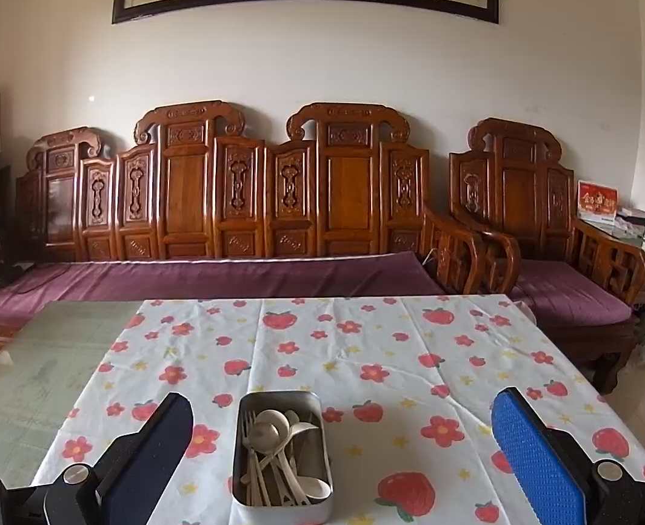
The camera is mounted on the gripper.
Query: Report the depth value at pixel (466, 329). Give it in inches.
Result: 32.2 inches
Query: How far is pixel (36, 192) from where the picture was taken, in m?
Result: 1.495 meters
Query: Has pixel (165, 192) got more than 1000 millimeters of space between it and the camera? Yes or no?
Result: yes
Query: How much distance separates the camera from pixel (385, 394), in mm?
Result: 617 millimeters
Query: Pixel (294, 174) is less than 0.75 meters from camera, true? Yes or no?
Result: no
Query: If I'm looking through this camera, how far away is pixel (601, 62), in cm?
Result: 140.0 centimeters
